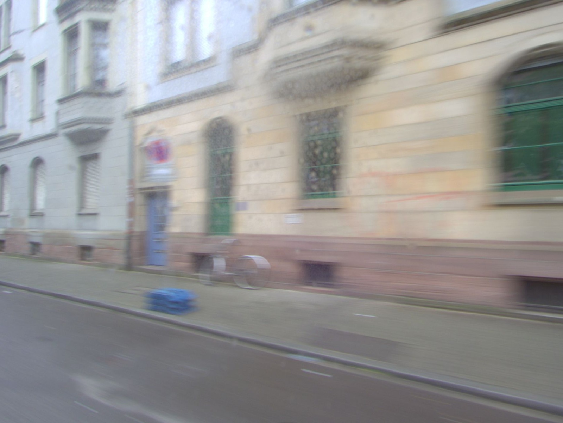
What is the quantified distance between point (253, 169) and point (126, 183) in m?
4.98

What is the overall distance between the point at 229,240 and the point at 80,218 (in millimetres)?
7053

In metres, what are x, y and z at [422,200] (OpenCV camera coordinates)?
(2.45, -0.19, 5.95)

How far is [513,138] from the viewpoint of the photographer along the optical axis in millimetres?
9078

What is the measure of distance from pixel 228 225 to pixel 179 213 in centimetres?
162

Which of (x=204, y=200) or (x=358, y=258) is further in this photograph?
(x=204, y=200)

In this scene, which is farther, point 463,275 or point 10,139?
point 10,139

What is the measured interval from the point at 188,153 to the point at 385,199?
17.7 feet

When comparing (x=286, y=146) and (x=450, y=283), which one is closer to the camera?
(x=450, y=283)

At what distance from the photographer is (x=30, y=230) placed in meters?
14.3

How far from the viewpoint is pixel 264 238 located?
7.76 meters

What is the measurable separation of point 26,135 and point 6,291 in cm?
933

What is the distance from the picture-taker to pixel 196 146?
9.09m

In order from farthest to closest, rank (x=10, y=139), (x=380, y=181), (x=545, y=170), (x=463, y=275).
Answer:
1. (x=10, y=139)
2. (x=545, y=170)
3. (x=380, y=181)
4. (x=463, y=275)

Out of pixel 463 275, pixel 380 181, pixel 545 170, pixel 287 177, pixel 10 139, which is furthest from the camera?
pixel 10 139

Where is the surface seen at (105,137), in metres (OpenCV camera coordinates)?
(-5.77, -2.34, 11.47)

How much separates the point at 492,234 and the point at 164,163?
5.55 m

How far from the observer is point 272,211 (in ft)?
25.2

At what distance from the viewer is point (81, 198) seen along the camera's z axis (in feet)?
40.4

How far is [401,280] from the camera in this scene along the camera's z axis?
6035mm

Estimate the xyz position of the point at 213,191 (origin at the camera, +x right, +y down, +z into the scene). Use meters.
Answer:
(-1.79, -0.50, 9.07)

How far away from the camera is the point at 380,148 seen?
6393 millimetres

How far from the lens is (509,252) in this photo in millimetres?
5196
